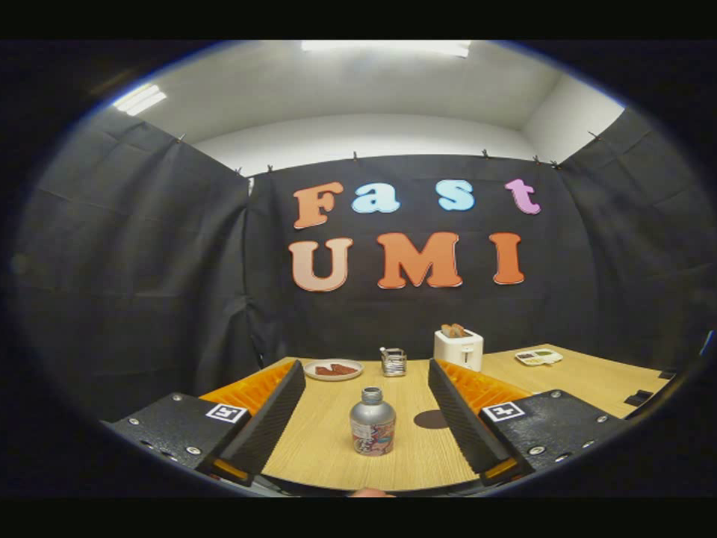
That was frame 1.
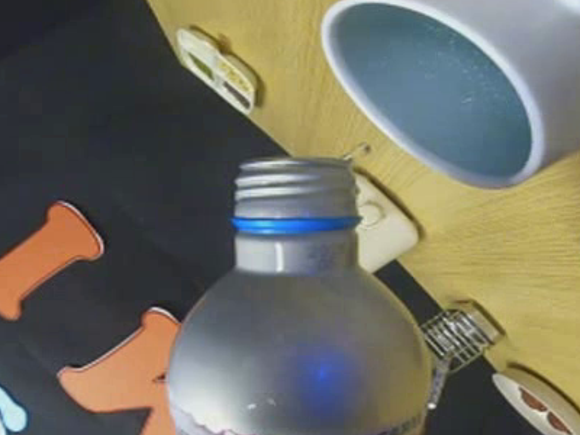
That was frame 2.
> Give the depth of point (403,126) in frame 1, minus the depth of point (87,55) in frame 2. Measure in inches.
29 inches
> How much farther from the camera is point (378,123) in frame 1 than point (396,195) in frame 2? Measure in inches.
43 inches
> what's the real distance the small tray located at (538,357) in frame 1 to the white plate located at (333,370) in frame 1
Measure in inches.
31 inches
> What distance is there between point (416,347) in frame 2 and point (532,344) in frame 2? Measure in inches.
15 inches
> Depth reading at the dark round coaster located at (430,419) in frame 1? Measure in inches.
17 inches
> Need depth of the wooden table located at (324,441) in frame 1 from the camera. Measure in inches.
14 inches
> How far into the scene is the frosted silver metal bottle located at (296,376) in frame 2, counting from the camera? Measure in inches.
3 inches
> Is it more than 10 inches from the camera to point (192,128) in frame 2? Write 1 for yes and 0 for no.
1
